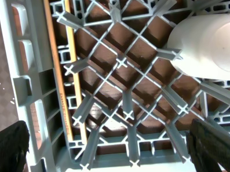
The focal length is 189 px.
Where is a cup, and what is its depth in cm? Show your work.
Pixel: (219, 46)
Edge pixels: (217, 14), (217, 79)
Span in the image = 79 - 14 = 65 px
Actual span ~ 5.9 cm
Distance = focal length * actual span / span in the image = 189 * 5.9 / 65 = 17.2 cm
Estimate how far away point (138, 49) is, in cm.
26.8
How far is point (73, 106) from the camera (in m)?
0.27
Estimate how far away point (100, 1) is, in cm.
25.9
